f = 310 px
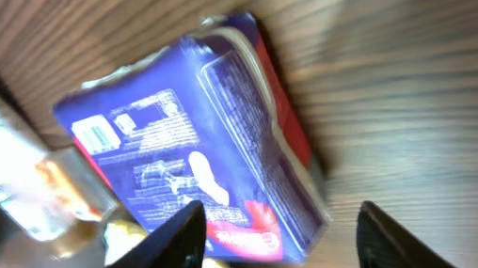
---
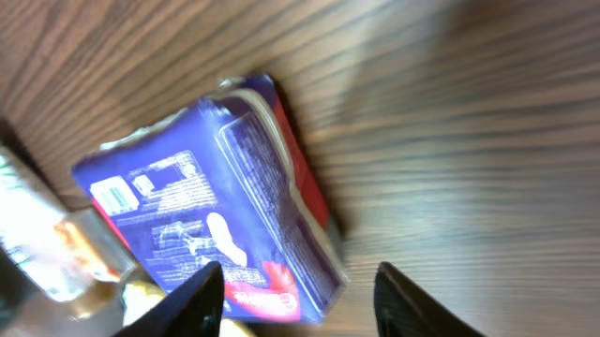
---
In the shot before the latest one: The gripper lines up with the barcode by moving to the left.
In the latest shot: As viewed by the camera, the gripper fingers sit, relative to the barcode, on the right.
